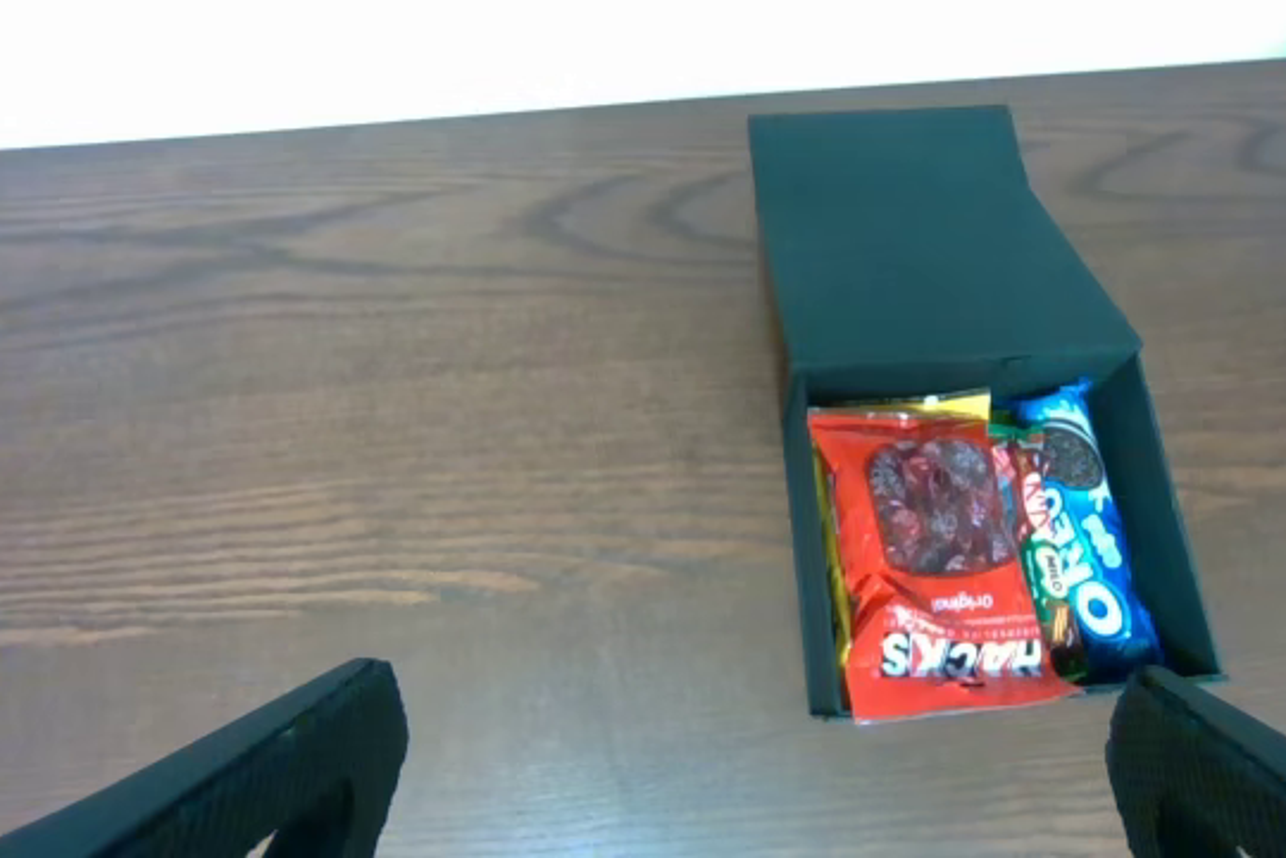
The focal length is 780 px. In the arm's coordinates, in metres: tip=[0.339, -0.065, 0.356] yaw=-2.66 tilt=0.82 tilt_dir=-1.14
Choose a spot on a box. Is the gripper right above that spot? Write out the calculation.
Box: pixel (939, 294)
Going straight down, the gripper lands at: (715, 720)
Gap right in the picture ~ 0.128 m
Gap up in the picture ~ 0.239 m
Picture right, in the arm's axes = (cos(yaw), sin(yaw)) = (cos(-2.66), sin(-2.66)) = (-0.886, -0.463)
Picture up, in the arm's axes = (-sin(yaw), cos(yaw)) = (0.463, -0.886)
Move = gap right * picture right + gap up * picture up = 0.128 * (-0.886, -0.463) + 0.239 * (0.463, -0.886) = (-0.003, -0.271) m
New position = tip + move = (0.339, -0.065) + (-0.003, -0.271) = (0.336, -0.336) m
Length of the move = sqrt((-0.003)**2 + (-0.271)**2) = 0.271 m
Lined up (within 0.02 m)? 0.271 >= 0.02, so no
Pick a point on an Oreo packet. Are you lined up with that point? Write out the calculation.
Oreo packet: pixel (1075, 558)
Going straight down, the gripper lands at: (715, 720)
Gap right in the picture ~ 0.198 m
Gap up in the picture ~ 0.085 m
Picture right, in the arm's axes = (cos(yaw), sin(yaw)) = (cos(-2.66), sin(-2.66)) = (-0.886, -0.463)
Picture up, in the arm's axes = (-sin(yaw), cos(yaw)) = (0.463, -0.886)
Move = gap right * picture right + gap up * picture up = 0.198 * (-0.886, -0.463) + 0.085 * (0.463, -0.886) = (-0.136, -0.167) m
New position = tip + move = (0.339, -0.065) + (-0.136, -0.167) = (0.203, -0.232) m
Length of the move = sqrt((-0.136)**2 + (-0.167)**2) = 0.215 m
Lined up (within 0.02 m)? 0.215 >= 0.02, so no
